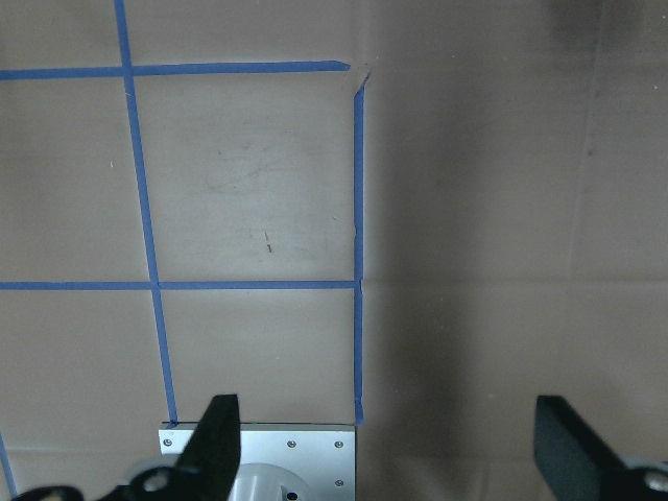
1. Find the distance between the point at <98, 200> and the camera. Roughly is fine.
roughly 54 centimeters
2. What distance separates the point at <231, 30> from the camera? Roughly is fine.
roughly 49 centimeters
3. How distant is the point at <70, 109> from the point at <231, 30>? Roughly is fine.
roughly 19 centimeters
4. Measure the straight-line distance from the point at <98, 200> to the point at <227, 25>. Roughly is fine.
roughly 24 centimeters
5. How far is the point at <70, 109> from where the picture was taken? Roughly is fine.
roughly 51 centimeters
